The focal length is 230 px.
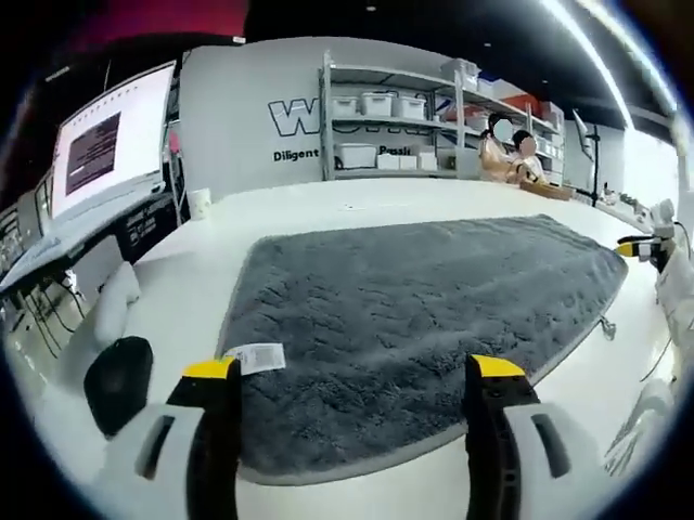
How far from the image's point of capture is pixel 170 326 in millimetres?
167

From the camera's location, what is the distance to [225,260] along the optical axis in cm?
29.7

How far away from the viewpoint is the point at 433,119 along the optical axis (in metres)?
2.337

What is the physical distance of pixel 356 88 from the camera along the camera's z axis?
2209 millimetres

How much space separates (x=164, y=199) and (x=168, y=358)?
2622 mm

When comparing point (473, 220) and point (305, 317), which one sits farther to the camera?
point (473, 220)

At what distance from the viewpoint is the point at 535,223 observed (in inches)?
16.26

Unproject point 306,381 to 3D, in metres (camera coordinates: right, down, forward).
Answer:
(-0.028, 0.076, 0.126)

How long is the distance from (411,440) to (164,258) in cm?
45.1

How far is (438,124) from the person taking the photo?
6.764 ft

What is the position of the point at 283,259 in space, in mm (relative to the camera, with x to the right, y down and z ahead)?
(-87, 0, 287)

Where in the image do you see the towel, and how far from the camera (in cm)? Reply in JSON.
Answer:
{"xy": [423, 325], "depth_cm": 16.9}

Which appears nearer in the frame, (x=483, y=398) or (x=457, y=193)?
(x=483, y=398)

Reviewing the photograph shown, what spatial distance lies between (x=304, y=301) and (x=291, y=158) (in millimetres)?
2661

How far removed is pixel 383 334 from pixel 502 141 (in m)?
1.928

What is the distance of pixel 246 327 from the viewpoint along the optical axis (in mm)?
172

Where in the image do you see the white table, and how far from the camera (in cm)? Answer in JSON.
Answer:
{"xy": [325, 206], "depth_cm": 55.6}

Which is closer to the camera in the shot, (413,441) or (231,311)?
(413,441)

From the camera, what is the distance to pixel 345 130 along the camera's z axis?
2.469 m
